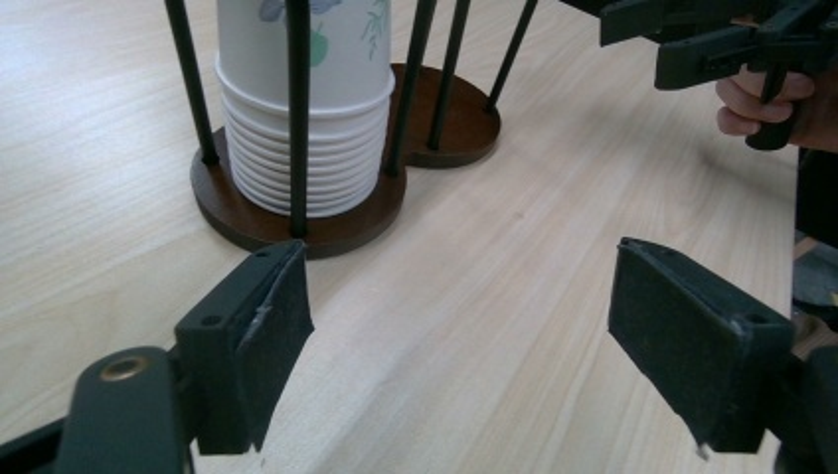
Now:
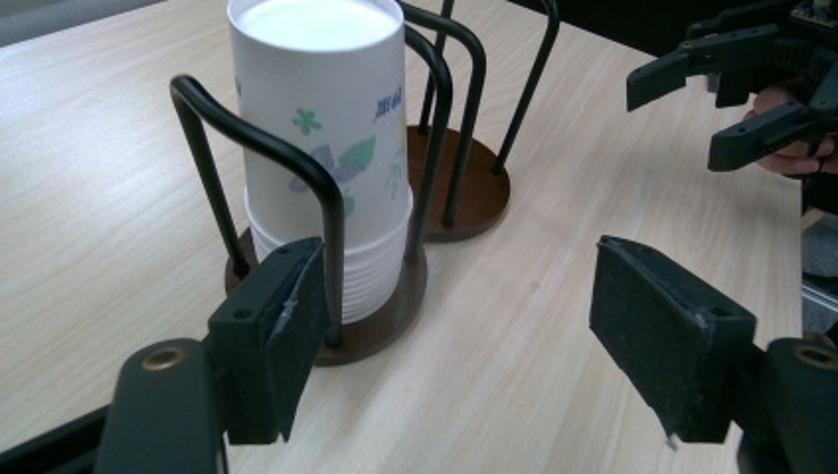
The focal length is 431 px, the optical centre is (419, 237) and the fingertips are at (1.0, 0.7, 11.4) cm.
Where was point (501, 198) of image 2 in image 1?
[489, 134]
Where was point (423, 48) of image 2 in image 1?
out of view
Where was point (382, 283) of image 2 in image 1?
[355, 179]
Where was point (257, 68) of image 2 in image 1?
out of view
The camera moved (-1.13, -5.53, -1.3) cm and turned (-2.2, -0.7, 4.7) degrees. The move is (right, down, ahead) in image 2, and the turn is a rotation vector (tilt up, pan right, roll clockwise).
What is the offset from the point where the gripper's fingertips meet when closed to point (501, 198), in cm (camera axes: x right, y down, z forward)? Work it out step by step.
Same point in image 1: (489, 134)
Lens distortion: small
Corrected for the turn = (489, 134) rotated by (2.2, 0.7, -4.7) degrees = (486, 110)
Shift in y = 110 - 198 = -88 px
Pixels from centre = 110 - 237 = -127 px
Depth = (focal length * move down - pixels from centre * move ahead) / shift = (431 * (-5.53) - (-127) * (-1.3)) / (-88) = (-2383.43 - 165.1) / (-88) = -2548.53 / (-88) = 29.0 cm
Right of the camera = (x - centre x) * depth / focal length = (501 - 419) * 29.0 / 431 = 5.5 cm
Down from the camera = (y - centre y) * depth / focal length = (198 - 237) * 29.0 / 431 = -2.6 cm
From the fingertips = (right, down, depth) - fingertips = (5.5, -2.6, 29.0) - (1.0, 0.7, 11.4) = (4.5, -3.3, 17.6) cm
Is that point where the fingertips would close? no
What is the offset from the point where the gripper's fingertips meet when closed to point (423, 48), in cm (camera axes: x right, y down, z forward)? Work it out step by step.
Same point in image 1: out of view, so can't triangulate
Depth by eye: about 16.2 cm
Right of the camera = (x - centre x) * depth / focal length = (423 - 419) * 16.2 / 431 = 0.2 cm
Down from the camera = (y - centre y) * depth / focal length = (48 - 237) * 16.2 / 431 = -7.1 cm
From the fingertips = (right, down, depth) - fingertips = (0.2, -7.1, 16.2) - (1.0, 0.7, 11.4) = (-0.8, -7.8, 4.8) cm
Is that point where the fingertips would close? no
